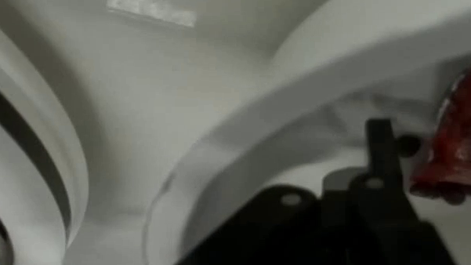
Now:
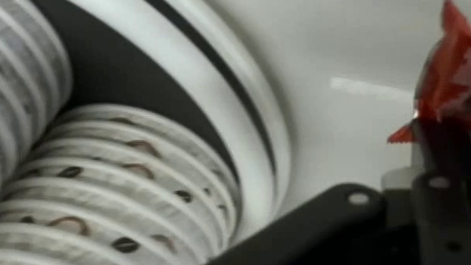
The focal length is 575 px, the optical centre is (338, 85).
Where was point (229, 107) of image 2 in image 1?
out of view
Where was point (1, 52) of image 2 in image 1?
out of view
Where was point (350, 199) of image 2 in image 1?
on the gripper
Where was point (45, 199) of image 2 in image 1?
out of view
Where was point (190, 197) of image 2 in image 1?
out of view
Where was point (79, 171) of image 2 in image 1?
out of view
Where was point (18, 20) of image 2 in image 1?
out of view
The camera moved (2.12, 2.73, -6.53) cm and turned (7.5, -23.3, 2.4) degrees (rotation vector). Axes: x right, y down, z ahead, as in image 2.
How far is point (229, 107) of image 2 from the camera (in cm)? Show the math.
In image 1: out of view, so can't triangulate
Depth ≈ 21.0 cm
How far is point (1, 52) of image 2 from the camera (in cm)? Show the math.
In image 1: out of view, so can't triangulate
Depth ≈ 18.6 cm
